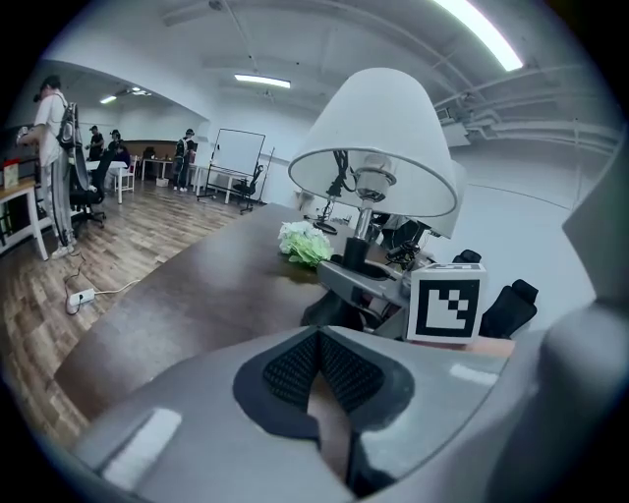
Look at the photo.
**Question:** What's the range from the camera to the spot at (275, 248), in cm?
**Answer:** Approximately 40.7 centimetres.

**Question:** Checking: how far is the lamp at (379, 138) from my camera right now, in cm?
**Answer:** Approximately 8.8 centimetres.

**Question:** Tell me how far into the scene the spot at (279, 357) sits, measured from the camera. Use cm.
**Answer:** Approximately 6.7 centimetres.

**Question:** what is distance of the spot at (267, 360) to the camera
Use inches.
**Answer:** Approximately 2.5 inches.

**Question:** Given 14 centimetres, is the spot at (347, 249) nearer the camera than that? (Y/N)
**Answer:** N.

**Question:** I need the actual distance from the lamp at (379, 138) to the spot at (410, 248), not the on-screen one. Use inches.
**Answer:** Approximately 13.3 inches.

